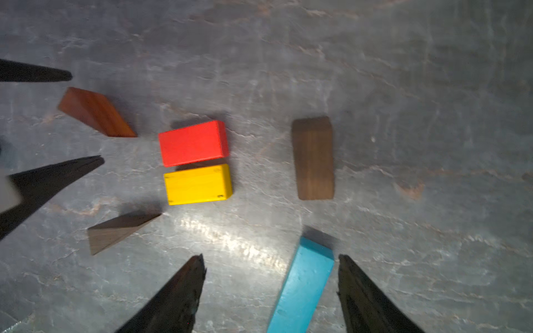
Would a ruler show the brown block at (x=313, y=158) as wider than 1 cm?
Yep.

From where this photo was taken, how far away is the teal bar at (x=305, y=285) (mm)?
About 152 mm from the camera.

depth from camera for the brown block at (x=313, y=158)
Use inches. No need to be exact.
Maybe 6 in.

